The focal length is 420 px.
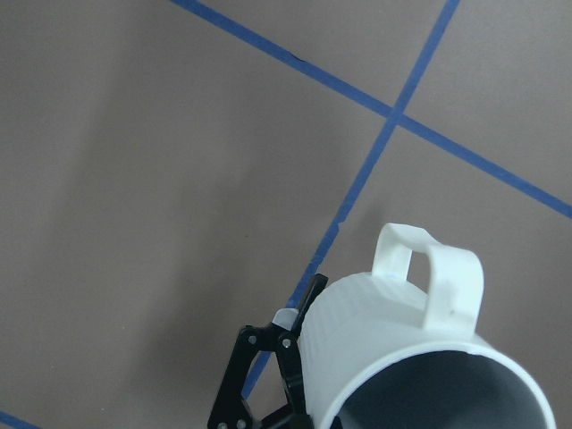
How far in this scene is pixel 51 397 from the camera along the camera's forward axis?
1.210 feet

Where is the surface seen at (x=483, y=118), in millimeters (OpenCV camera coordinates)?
(168, -84, 355)

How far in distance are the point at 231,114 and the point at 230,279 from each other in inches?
5.53

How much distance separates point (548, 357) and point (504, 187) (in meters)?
0.168

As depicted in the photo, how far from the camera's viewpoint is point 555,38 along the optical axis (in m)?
0.349

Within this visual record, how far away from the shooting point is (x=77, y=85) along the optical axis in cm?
33.7

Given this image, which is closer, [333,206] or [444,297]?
[444,297]

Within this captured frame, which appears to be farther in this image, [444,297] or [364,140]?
[364,140]

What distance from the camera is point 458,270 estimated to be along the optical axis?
15.9 cm

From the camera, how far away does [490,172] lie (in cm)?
36.2

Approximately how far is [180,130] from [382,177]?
0.176 metres

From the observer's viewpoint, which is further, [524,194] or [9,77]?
[524,194]

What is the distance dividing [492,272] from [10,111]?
43.4 centimetres

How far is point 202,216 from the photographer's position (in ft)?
1.165

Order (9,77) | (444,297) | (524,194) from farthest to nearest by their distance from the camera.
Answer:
(524,194) → (9,77) → (444,297)

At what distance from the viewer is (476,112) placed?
0.355 metres

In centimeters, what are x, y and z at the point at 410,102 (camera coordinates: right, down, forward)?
(10.5, -9.7, 35.1)

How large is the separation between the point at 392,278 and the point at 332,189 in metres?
0.155

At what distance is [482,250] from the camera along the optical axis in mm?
371

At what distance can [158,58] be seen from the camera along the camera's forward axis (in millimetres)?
337

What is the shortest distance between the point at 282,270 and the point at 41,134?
230 millimetres

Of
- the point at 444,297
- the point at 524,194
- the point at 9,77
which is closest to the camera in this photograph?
the point at 444,297

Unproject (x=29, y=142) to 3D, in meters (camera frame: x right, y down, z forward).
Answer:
(-0.211, -0.061, 0.341)
